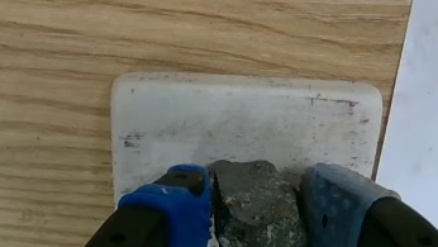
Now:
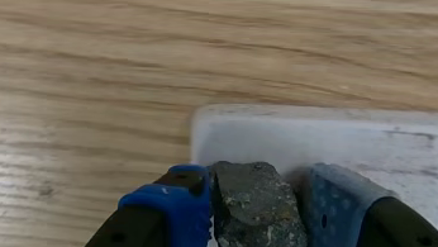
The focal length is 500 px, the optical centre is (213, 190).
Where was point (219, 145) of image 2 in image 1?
[142, 115]
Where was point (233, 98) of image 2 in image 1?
[154, 66]
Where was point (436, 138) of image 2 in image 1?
[356, 105]
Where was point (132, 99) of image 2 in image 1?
[47, 68]
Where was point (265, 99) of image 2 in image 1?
[186, 67]
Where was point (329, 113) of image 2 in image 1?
[251, 80]
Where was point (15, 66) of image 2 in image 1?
out of view
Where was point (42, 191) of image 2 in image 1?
out of view
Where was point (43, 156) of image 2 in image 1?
out of view
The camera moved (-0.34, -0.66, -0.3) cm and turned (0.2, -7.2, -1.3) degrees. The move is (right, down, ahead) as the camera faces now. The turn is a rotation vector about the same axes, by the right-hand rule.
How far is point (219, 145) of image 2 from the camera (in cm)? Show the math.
Same point in image 1: (142, 115)
Lens distortion: small
Corrected for the turn = (142, 115) rotated by (-0.2, 7.2, 1.3) degrees = (207, 117)
Shift in y = 117 - 145 = -28 px
Pixels from centre = 117 - 190 = -73 px
Depth = (focal length × move down - pixels from centre × move ahead) / shift = (500 × (-0.66) - (-73) × (-0.3)) / (-28) = (-330 - 21.9) / (-28) = -351.9 / (-28) = 12.6 cm
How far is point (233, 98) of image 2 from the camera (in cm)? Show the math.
Same point in image 1: (154, 66)
Lens distortion: small
Corrected for the turn = (154, 66) rotated by (-0.2, 7.2, 1.3) degrees = (220, 68)
Shift in y = 68 - 98 = -30 px
Pixels from centre = 68 - 190 = -122 px
Depth = (focal length × move down - pixels from centre × move ahead) / shift = (500 × (-0.66) - (-122) × (-0.3)) / (-30) = (-330 - 36.6) / (-30) = -366.6 / (-30) = 12.2 cm
